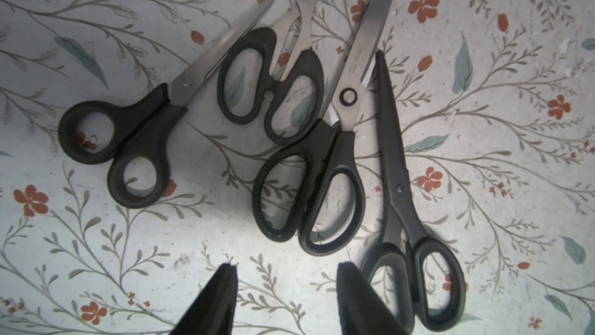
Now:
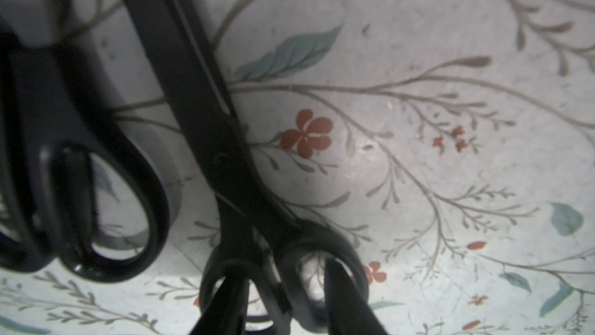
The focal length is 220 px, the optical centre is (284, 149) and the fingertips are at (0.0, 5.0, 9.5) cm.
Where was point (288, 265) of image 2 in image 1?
[419, 259]
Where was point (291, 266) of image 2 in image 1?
[421, 261]
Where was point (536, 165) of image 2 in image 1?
[545, 209]
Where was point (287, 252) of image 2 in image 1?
[418, 247]
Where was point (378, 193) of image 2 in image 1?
[463, 218]
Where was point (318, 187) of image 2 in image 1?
[431, 210]
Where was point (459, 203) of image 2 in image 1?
[508, 230]
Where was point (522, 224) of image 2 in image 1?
[548, 250]
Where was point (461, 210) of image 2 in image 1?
[510, 235]
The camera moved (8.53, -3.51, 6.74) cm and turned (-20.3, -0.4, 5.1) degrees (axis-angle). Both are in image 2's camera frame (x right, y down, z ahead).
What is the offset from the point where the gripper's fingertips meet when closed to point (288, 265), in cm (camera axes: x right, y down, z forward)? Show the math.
Match in image 1: (419, 259)
Lens distortion: small
With the camera's turn undone = (419, 259) rotated by (20.3, 0.4, -5.1) degrees = (414, 163)
Disparity in x = 414 - 288 = 126 px
Pixels from centre = 414 - 284 = 130 px
Depth = (focal length × move right - pixels from centre × move ahead) / disparity = (220 × 8.53 - 130 × 6.74) / 126 = (1876.6 - 876.2) / 126 = 1000.4 / 126 = 7.9 cm
Right of the camera ≈ 0.1 cm
Down from the camera ≈ 3.9 cm
Offset = (right, down, depth) - fingertips = (0.1, 3.9, 7.9) - (0.0, 5.0, 9.5) = (0.1, -1.1, -1.6) cm
If I closed now, would that point be between the fingertips? maybe
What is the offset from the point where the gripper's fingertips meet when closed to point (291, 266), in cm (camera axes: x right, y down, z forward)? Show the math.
Match in image 1: (421, 261)
Lens distortion: small
With the camera's turn undone = (421, 261) rotated by (20.3, 0.4, -5.1) degrees = (415, 164)
Disparity in x = 415 - 291 = 124 px
Pixels from centre = 415 - 284 = 131 px
Depth = (focal length × move right - pixels from centre × move ahead) / disparity = (220 × 8.53 - 131 × 6.74) / 124 = (1876.6 - 882.94) / 124 = 993.66 / 124 = 8.0 cm
Right of the camera ≈ 0.3 cm
Down from the camera ≈ 4.0 cm
Offset = (right, down, depth) - fingertips = (0.3, 4.0, 8.0) - (0.0, 5.0, 9.5) = (0.3, -1.0, -1.5) cm
If I closed now, would that point be between the fingertips? maybe
